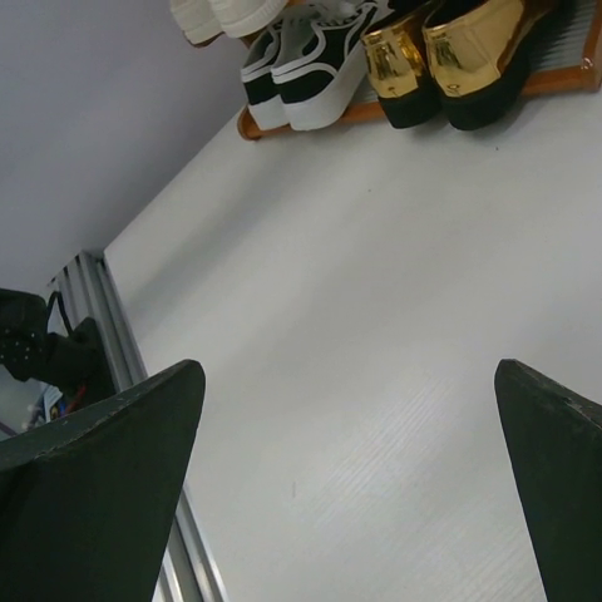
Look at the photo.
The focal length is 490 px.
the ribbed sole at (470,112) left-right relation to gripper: right
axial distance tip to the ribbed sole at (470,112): 35.7 cm
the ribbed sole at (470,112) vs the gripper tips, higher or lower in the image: higher
